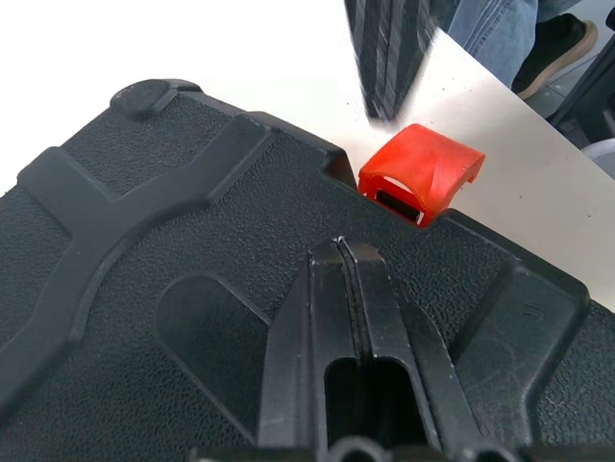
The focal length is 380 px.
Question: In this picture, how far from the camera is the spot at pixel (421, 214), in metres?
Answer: Estimated at 0.12 metres.

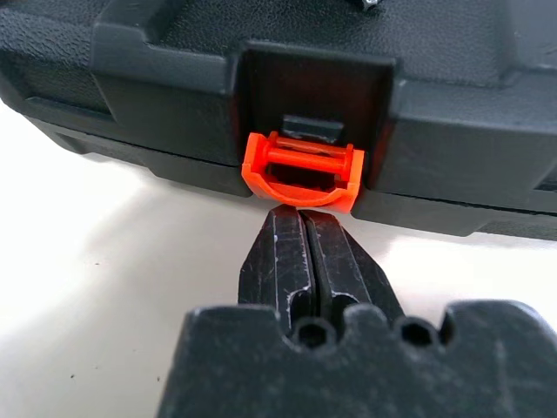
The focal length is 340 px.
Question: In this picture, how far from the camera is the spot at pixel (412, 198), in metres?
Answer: Estimated at 0.09 metres.

